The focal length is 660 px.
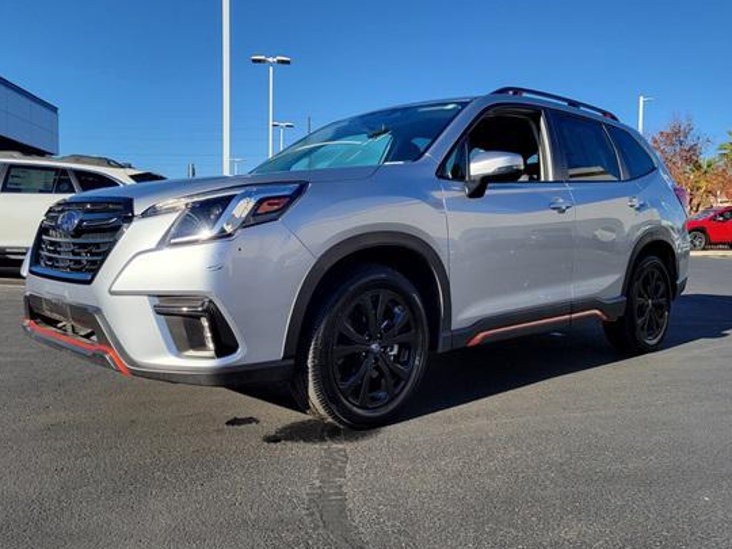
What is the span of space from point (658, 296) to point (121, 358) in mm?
4485

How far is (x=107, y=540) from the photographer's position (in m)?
2.38

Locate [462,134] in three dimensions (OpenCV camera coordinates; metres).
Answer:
(0.59, -0.85, 3.99)

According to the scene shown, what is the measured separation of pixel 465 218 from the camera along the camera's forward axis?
12.6 ft

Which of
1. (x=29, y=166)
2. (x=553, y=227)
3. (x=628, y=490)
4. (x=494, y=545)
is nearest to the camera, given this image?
(x=494, y=545)

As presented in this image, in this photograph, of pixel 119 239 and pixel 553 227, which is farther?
pixel 553 227

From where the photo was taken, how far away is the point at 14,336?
583 cm

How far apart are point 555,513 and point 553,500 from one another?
0.36ft

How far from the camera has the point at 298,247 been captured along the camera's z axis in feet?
10.1

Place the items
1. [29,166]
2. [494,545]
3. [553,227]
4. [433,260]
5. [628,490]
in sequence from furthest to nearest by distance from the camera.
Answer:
[29,166] → [553,227] → [433,260] → [628,490] → [494,545]

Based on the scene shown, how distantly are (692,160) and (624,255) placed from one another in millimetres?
39302

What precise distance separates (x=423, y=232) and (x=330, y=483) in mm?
1429

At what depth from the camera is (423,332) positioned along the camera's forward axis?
12.1ft

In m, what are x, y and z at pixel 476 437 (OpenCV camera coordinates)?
(0.58, 0.86, 3.49)

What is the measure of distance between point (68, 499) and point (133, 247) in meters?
1.09

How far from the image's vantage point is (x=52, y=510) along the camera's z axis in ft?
8.55

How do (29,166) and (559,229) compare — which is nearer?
(559,229)

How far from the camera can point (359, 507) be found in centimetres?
267

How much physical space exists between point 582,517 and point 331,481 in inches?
41.1

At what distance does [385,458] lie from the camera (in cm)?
317

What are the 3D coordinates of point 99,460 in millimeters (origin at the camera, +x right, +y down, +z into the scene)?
(-1250, 871, 3112)

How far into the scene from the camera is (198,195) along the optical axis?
3.03 meters
